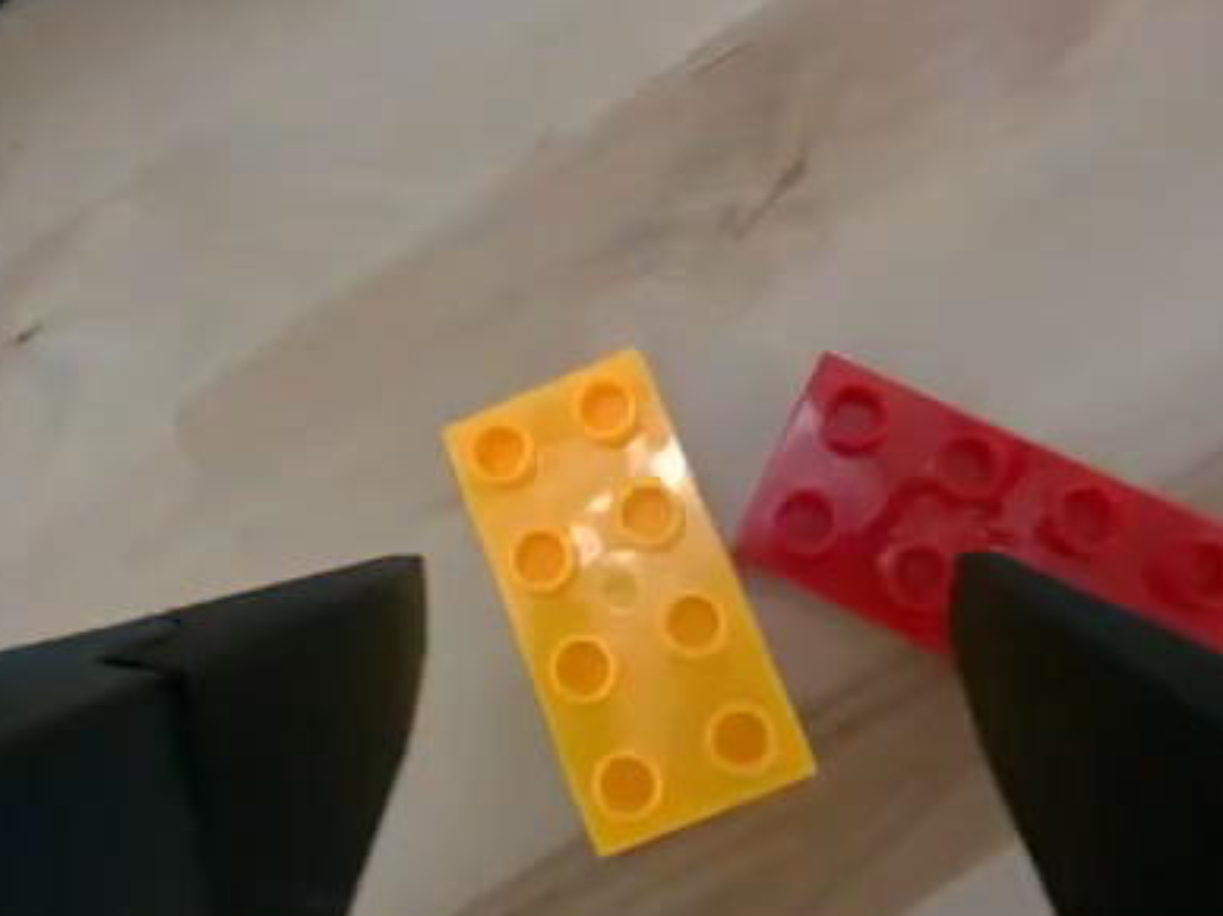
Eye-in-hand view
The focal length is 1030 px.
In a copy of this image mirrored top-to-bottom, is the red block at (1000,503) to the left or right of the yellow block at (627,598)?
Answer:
right
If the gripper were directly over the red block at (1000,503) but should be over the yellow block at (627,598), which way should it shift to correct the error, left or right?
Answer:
left
